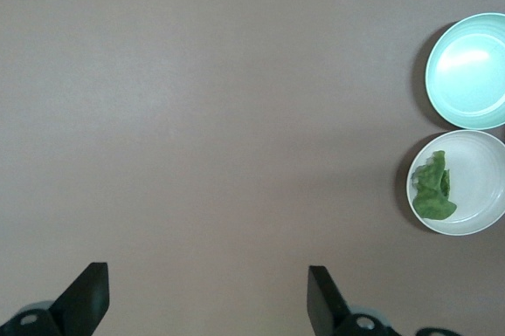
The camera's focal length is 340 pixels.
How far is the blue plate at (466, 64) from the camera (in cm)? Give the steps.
Actual size ~ 18.7 cm
Edges: (466, 18), (466, 127)
Size in the image = 127 - 18 = 109 px
Depth = focal length * actual size / size in the image = 340 * 18.7 / 109 = 58.3 cm
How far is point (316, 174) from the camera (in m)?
0.638
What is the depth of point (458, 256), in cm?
65.4
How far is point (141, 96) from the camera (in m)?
0.625
